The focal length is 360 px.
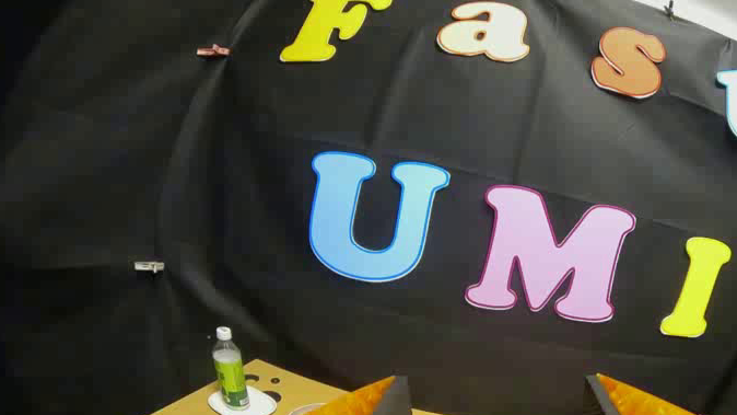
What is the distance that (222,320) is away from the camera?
953mm

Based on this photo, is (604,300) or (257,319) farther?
(257,319)

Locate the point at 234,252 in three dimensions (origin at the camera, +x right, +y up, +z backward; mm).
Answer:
(-377, -124, -935)

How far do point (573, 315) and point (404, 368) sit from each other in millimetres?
427

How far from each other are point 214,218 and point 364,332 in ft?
1.786

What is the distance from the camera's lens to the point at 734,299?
49.8 centimetres

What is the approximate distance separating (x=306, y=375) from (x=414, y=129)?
761 millimetres

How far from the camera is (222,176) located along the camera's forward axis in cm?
94.9

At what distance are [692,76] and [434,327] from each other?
0.954 metres

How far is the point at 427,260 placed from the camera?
2.485ft

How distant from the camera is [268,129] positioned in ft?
2.946

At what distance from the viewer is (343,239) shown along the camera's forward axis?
82.0 cm

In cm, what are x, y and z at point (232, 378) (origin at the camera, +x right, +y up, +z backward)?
(-32.2, -37.5, -63.7)

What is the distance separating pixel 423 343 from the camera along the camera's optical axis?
0.762 meters

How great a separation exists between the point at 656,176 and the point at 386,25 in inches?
30.32

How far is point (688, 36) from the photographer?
0.549 meters

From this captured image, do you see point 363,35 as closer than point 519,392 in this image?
No

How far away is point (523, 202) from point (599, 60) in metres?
0.433

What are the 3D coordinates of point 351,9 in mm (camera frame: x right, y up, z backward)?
(-105, 603, -839)

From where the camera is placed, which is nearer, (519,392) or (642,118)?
(642,118)

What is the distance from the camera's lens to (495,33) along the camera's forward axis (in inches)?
28.15
